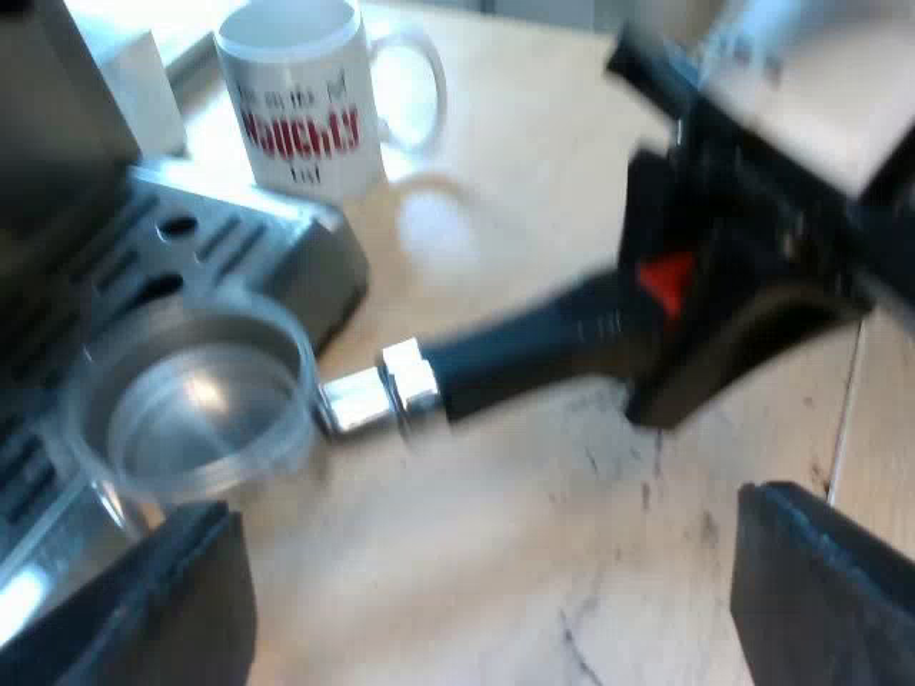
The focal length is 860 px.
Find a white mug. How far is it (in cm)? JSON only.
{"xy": [296, 57], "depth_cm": 45.1}
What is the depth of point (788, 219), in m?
0.227
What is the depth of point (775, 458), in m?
0.384
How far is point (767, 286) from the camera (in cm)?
22.8
